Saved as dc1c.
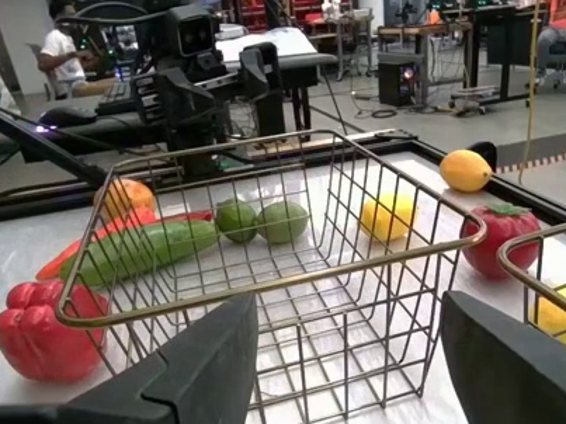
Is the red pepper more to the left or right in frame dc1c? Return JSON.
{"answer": "left"}
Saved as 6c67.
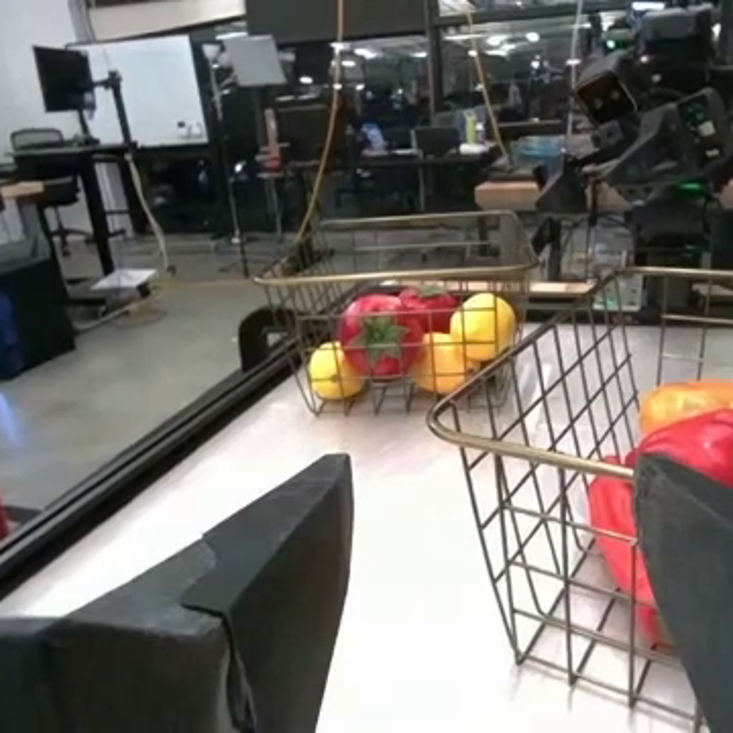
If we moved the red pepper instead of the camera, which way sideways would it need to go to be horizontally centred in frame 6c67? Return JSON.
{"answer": "left"}
